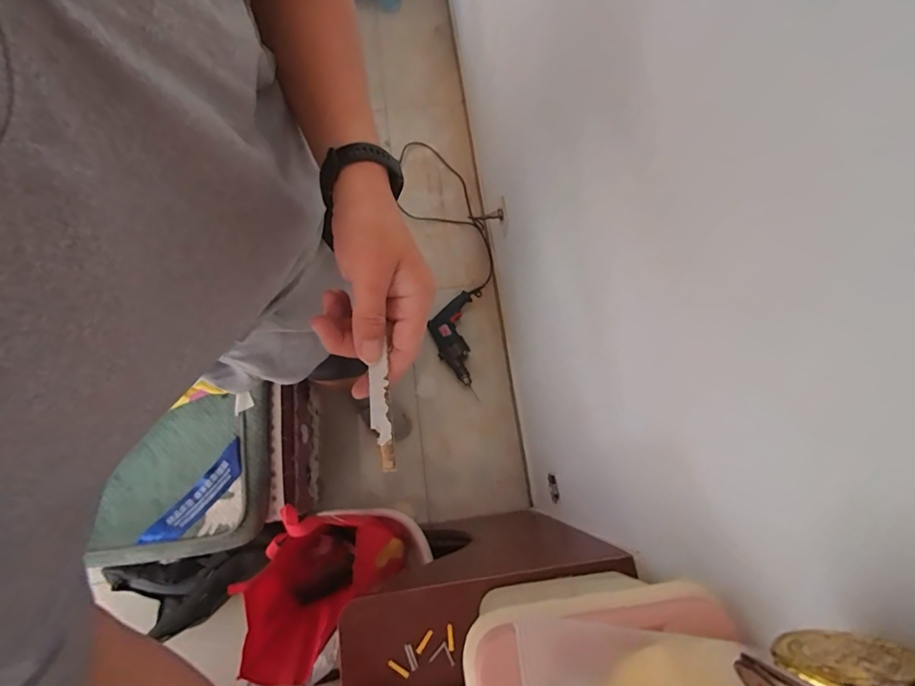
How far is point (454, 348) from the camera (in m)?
1.432
